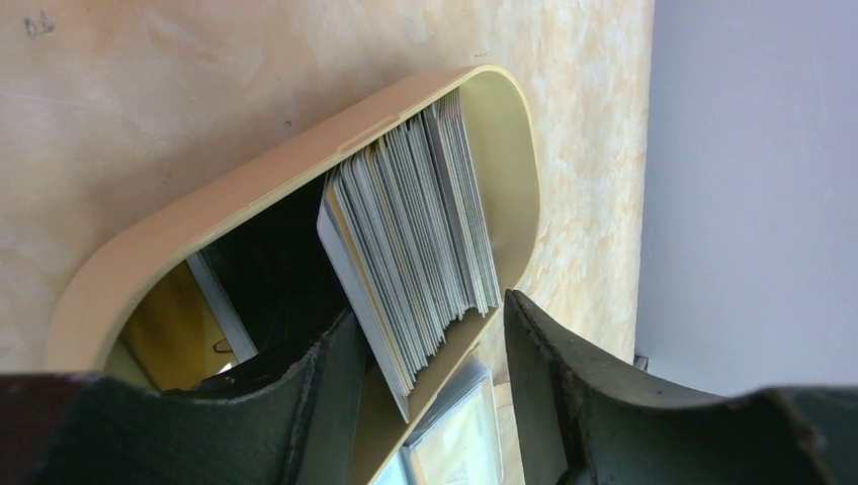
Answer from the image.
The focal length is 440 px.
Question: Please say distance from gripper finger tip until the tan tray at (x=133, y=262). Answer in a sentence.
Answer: The tan tray is located 89 millimetres from the end effector's fingertips.

